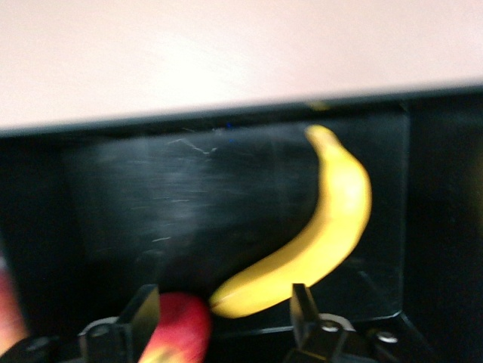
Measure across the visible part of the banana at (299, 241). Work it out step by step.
Actual size ≈ 15.9 cm
Opposite edges: (261, 310), (350, 154)
Size in pixels = √((350 - 261)² + (310 - 154)²) = 180 px
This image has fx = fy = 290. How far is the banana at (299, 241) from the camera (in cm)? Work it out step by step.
Depth = focal length · actual size / size in pixels = 290 · 15.9 / 180 = 25.6 cm
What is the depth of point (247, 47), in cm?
23.6
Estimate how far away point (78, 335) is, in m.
0.249
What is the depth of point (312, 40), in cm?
23.7
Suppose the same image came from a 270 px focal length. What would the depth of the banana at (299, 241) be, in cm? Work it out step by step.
Depth = focal length · actual size / size in pixels = 270 · 15.9 / 180 = 23.9 cm
